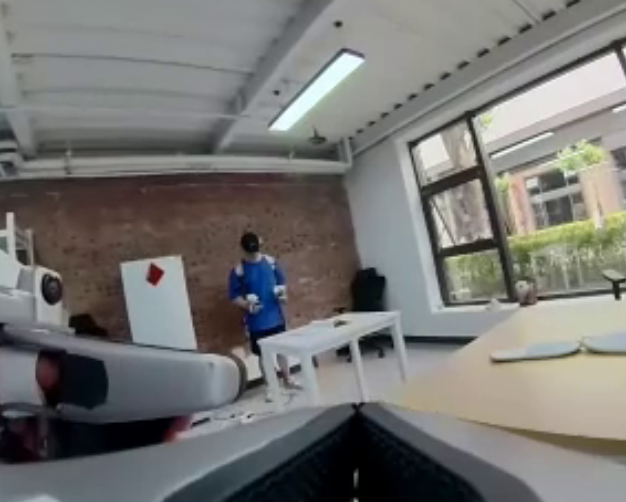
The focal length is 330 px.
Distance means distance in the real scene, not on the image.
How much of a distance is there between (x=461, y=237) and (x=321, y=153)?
2209 millimetres

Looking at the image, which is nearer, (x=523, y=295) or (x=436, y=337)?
(x=523, y=295)

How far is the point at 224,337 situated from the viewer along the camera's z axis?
348.9cm

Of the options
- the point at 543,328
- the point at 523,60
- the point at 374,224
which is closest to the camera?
the point at 543,328

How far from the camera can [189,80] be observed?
8.075 feet

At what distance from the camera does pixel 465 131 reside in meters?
3.307

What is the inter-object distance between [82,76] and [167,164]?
110.3 centimetres

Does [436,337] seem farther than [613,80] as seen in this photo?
Yes

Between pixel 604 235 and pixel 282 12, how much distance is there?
324.8 cm

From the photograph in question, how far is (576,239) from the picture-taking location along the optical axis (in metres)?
2.561

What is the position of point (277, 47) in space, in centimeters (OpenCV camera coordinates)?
(-28.7, -144.9, 216.0)

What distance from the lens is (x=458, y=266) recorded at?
11.922ft

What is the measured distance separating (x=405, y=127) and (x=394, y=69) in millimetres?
973

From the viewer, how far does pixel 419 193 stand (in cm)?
388.0

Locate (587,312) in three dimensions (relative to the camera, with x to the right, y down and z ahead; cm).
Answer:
(103.3, 25.0, 99.7)

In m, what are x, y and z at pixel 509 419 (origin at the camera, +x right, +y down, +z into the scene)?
(0.371, 0.334, 0.535)

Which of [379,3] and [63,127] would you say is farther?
[63,127]

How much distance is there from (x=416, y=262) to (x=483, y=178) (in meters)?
1.245

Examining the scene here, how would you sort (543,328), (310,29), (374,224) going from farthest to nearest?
(374,224)
(310,29)
(543,328)

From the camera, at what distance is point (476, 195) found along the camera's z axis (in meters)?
3.328

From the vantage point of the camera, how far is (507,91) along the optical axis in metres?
2.790

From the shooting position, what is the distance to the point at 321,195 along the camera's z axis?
4.451m

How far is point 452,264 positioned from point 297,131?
245.0 centimetres
